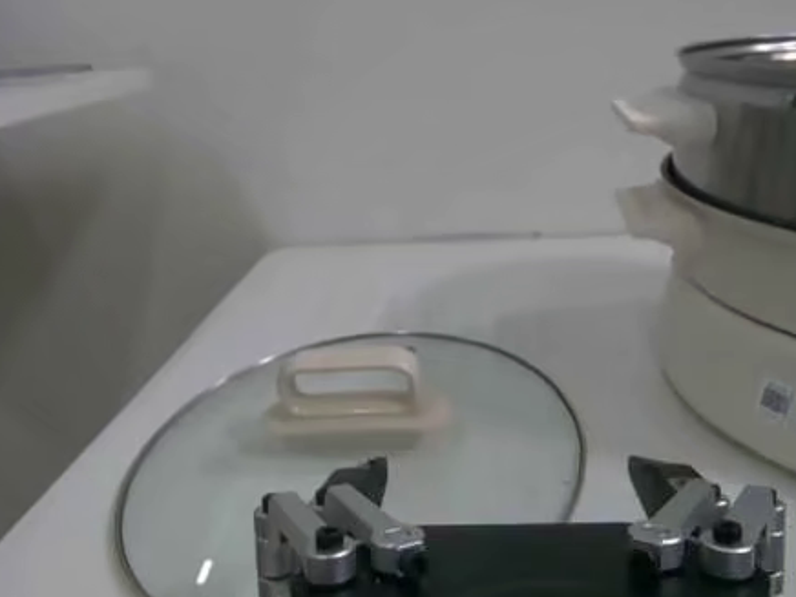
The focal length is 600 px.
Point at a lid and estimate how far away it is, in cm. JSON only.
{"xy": [422, 398], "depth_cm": 37.3}
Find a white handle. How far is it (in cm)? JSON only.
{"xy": [665, 114], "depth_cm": 32.2}
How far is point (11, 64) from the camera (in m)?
0.648
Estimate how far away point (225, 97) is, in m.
0.655
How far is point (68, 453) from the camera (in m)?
0.903
